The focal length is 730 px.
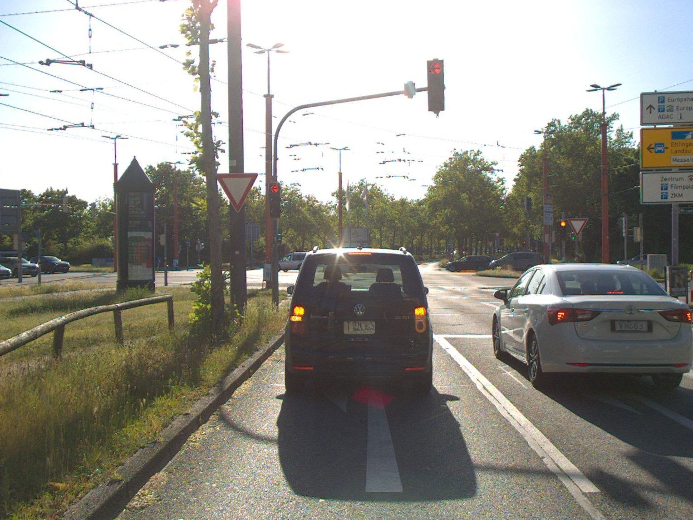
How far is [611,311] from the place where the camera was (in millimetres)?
8109

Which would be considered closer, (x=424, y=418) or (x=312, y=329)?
(x=424, y=418)

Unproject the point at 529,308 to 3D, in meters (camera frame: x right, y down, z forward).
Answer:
(2.38, 0.59, 9.44)

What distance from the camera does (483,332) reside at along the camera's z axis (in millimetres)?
15636

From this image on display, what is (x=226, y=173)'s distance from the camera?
14.9 meters

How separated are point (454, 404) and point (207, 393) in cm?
260

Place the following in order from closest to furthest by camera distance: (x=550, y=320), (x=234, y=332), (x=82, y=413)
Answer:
(x=82, y=413) < (x=550, y=320) < (x=234, y=332)

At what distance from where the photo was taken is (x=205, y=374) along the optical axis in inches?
332

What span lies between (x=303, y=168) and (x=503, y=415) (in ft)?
85.8

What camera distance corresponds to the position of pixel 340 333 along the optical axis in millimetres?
7944

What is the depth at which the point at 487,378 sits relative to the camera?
9328 millimetres

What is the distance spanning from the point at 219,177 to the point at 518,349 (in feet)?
23.0

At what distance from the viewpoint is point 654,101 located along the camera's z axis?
22122mm

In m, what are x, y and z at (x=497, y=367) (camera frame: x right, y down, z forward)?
(2.15, 1.46, 10.38)

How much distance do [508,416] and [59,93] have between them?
1943 centimetres

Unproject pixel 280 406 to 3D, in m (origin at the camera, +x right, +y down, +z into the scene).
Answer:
(-0.69, 1.45, 7.67)

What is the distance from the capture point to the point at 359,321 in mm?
8050

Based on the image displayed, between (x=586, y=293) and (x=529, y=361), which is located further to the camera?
(x=529, y=361)

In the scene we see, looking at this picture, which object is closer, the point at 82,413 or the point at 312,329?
the point at 82,413

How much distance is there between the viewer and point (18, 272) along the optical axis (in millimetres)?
63867

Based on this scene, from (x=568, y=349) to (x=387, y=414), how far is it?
229 cm

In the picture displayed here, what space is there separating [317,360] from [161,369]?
1.79 m

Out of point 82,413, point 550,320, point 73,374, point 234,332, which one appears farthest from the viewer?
point 234,332
